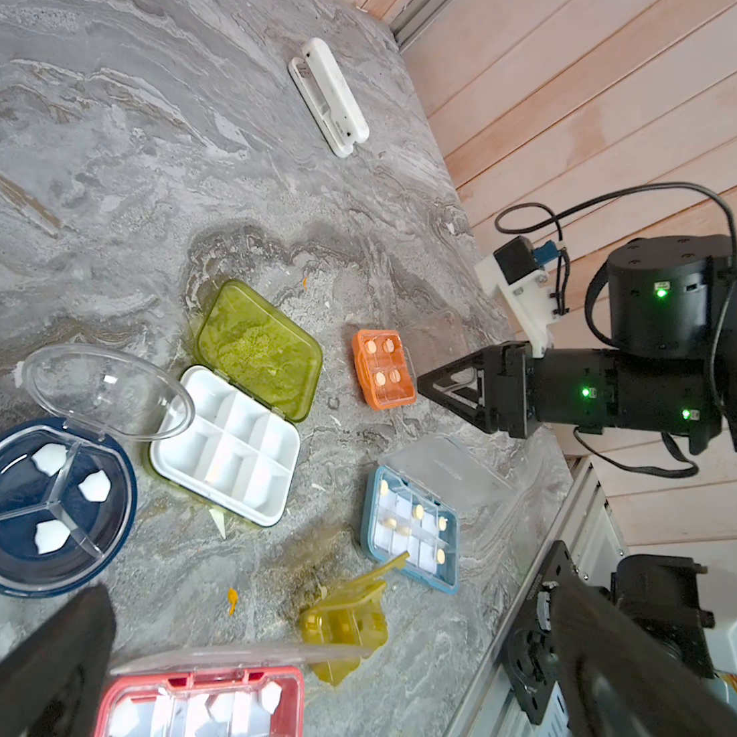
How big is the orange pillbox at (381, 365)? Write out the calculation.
Actual size ≈ 6.9 cm
Edges: (369, 330), (395, 406)
Apparent size = √((395 - 369)² + (406 - 330)²) = 80 px
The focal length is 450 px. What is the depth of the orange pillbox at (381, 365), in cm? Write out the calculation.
Distance from the camera = focal length · actual size / apparent size = 450 · 6.9 / 80 = 38.8 cm
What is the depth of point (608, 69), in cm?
62.4
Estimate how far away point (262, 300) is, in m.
0.34
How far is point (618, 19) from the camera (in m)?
0.61
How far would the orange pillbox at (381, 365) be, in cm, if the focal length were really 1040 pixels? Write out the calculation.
Distance from the camera = focal length · actual size / apparent size = 1040 · 6.9 / 80 = 89.7 cm
